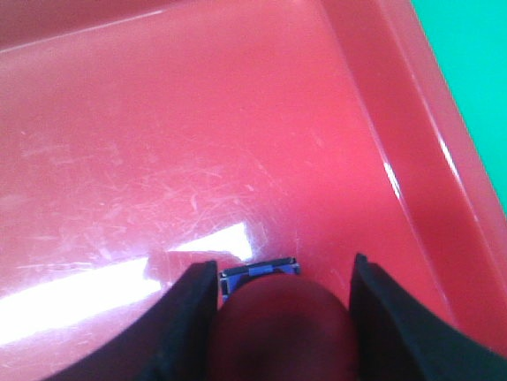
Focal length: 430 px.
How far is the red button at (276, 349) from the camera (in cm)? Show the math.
True span ≈ 3.6 cm
Edges: (208, 349), (357, 349)
Span in the image = 357 − 208 = 149 px
Distance from the camera = focal length × true span ÷ span in the image = 430 × 3.6 ÷ 149 = 10.4 cm
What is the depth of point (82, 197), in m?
0.169
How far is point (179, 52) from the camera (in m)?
0.186
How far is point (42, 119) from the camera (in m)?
0.173
